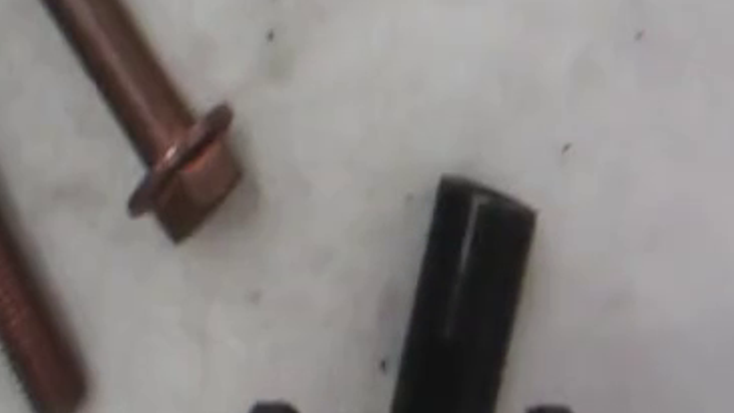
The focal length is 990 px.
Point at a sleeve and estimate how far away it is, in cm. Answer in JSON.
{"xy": [462, 317], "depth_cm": 15.1}
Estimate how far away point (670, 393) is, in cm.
17.3
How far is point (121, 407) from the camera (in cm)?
16.2
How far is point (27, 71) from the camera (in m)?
0.156
